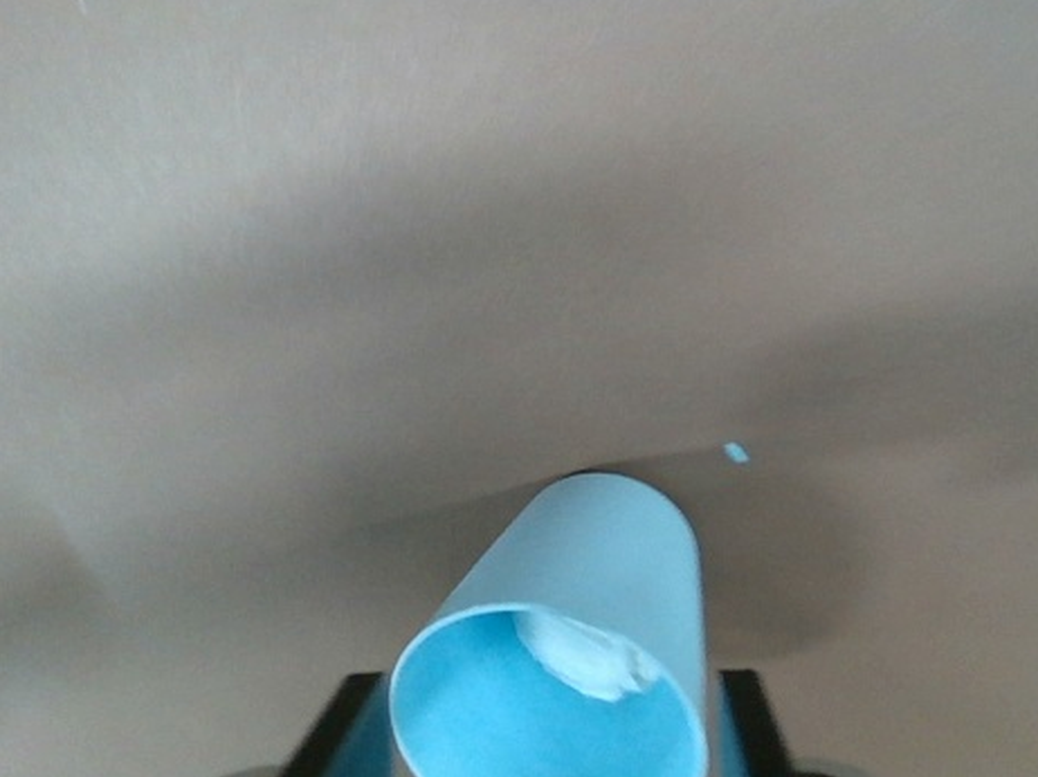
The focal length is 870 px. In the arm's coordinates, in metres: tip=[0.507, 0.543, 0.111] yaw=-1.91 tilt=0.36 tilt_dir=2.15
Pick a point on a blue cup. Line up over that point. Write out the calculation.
Blue cup: pixel (574, 771)
Where the gripper would land: (612, 553)
Offset right in the picture ≈ -0.004 m
Offset up in the picture ≈ -0.045 m
Picture right, in the arm's axes = (cos(yaw), sin(yaw)) = (cos(-1.91), sin(-1.91)) = (-0.333, -0.943)
Picture up, in the arm's axes = (-sin(yaw), cos(yaw)) = (0.943, -0.333)
Move = offset right × picture right + offset up × picture up = -0.004 × (-0.333, -0.943) + (-0.045) × (0.943, -0.333) = (-0.041, 0.019) m
New position = tip + move = (0.507, 0.543) + (-0.041, 0.019) = (0.466, 0.562) m
Distance to move = √((-0.041)² + 0.019²) = 0.045 m
Lined up before moving (within 0.02 m)? 0.045 ≥ 0.02, so no
